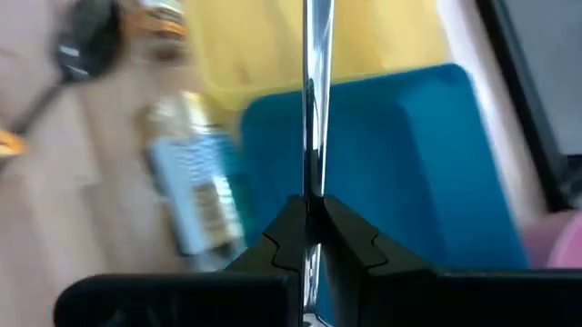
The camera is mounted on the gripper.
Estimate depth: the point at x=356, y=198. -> Approximately 26.5 cm.
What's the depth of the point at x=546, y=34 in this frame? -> Around 35.5 cm.
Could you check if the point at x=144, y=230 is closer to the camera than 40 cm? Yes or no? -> yes
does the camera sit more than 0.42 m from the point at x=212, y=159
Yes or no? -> no
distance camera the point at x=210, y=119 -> I'd say 19.2 cm.
